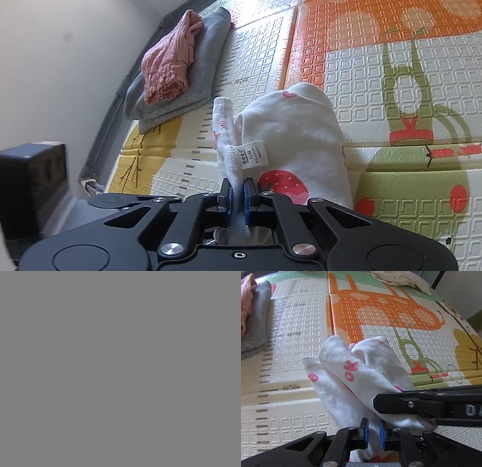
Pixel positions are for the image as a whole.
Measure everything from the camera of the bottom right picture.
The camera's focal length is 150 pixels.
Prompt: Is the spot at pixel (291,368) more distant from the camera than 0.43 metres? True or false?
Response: False.

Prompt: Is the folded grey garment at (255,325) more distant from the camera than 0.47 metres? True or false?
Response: False.

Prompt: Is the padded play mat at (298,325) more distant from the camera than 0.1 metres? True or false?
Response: True.

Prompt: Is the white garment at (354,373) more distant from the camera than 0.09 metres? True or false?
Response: True.

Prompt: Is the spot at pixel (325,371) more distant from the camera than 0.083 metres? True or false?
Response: True.

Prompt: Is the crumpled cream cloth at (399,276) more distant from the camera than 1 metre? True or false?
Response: False.

